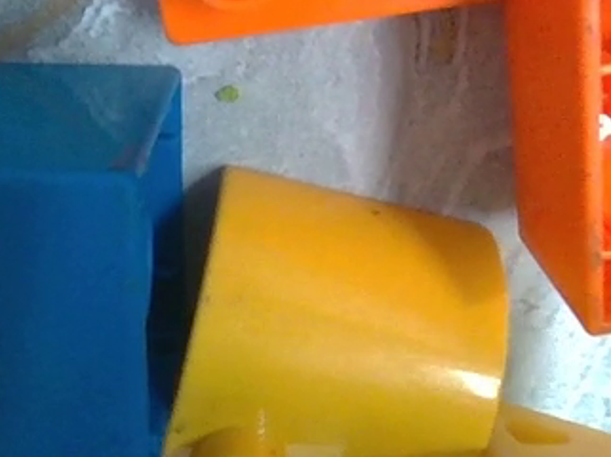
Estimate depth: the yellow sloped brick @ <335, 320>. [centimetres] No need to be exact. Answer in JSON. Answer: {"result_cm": 7}
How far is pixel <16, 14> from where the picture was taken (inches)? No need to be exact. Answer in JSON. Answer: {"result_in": 3}
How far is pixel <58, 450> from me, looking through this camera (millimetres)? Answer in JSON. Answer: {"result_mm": 57}
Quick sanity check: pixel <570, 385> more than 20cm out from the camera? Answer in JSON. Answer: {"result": false}
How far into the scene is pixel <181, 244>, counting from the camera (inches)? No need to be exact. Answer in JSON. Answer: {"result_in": 3}
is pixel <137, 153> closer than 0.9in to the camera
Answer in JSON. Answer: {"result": false}
